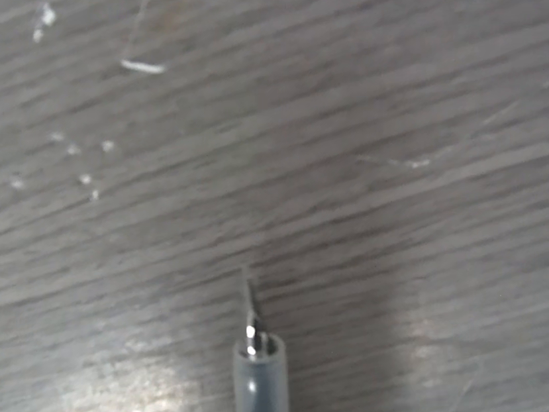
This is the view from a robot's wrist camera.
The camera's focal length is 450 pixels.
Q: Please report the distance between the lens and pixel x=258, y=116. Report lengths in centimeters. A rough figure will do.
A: 8cm
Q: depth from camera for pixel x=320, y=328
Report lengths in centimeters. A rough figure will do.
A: 9cm
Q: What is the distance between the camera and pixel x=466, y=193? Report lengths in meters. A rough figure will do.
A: 0.08m
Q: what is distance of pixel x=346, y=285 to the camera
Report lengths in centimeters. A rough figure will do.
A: 9cm
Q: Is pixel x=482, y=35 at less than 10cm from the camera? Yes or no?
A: yes
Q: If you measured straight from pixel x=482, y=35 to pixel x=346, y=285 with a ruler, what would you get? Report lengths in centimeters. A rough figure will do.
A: 5cm
